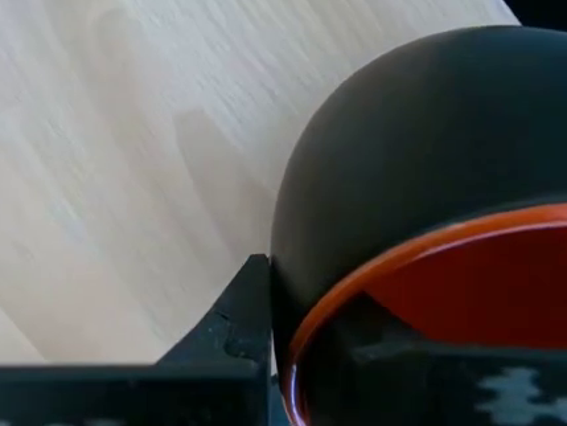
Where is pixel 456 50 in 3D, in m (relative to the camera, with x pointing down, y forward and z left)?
(-0.033, 0.092, -0.035)

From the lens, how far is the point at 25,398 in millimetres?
33

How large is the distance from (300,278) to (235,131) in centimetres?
20.4

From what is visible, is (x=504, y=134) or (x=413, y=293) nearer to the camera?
(x=504, y=134)

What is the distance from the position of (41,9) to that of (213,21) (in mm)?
166

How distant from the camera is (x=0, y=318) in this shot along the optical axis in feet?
1.119

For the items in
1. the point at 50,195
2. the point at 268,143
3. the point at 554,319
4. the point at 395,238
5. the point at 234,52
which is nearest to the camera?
the point at 395,238

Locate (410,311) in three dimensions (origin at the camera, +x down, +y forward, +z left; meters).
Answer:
(0.030, 0.135, -0.038)

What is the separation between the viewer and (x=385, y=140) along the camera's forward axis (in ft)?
0.269

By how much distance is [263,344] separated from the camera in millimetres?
65

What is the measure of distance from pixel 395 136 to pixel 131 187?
282 millimetres

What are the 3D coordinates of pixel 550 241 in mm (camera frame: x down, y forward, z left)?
(8, 133, -76)

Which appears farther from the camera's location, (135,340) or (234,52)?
(135,340)

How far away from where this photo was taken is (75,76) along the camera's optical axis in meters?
0.312

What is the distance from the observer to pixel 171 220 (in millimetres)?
329

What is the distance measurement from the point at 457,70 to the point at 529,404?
0.065m

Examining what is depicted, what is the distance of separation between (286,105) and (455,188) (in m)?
0.194

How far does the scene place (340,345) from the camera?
0.218 ft

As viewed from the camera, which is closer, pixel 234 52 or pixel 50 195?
pixel 234 52

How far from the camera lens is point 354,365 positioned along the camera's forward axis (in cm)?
6.0

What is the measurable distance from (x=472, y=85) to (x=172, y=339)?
317 millimetres

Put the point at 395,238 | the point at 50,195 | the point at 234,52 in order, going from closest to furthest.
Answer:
the point at 395,238
the point at 234,52
the point at 50,195

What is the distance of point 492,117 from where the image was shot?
0.075m
